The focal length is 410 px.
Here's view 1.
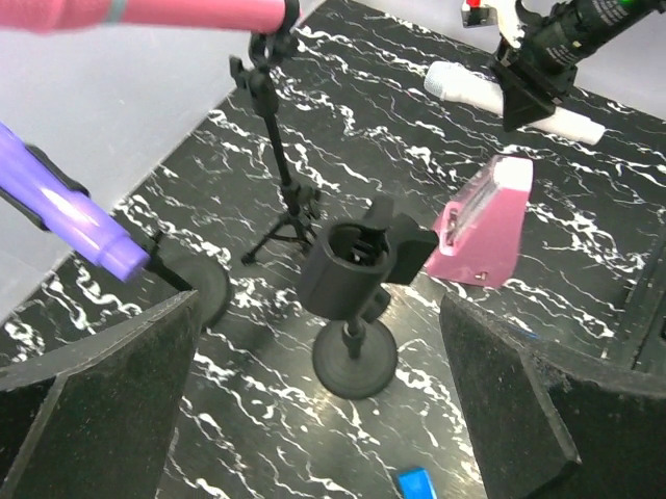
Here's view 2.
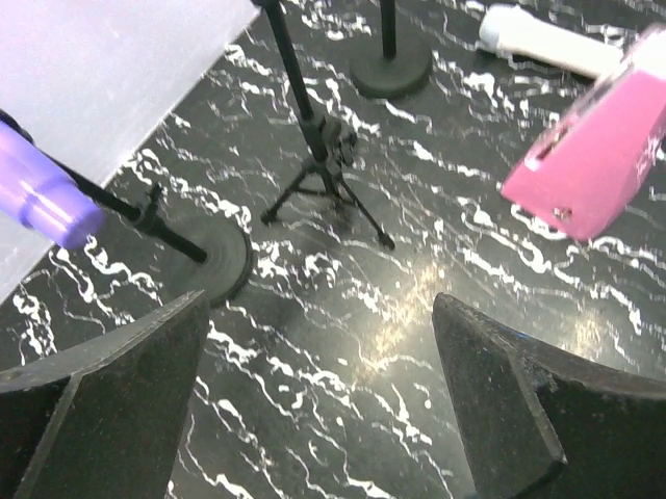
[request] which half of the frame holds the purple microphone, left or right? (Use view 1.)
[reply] left
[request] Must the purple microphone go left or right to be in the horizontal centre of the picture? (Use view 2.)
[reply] right
